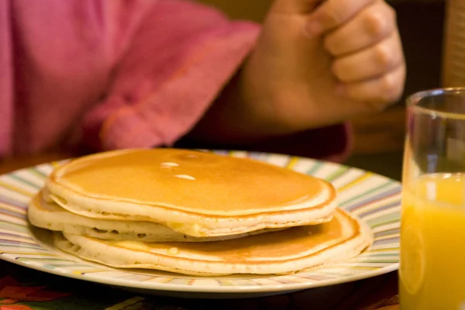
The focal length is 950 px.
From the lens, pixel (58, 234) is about 43.5 cm away.
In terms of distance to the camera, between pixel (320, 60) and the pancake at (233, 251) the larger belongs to pixel (320, 60).
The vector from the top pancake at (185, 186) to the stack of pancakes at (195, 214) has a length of 3.0 cm.
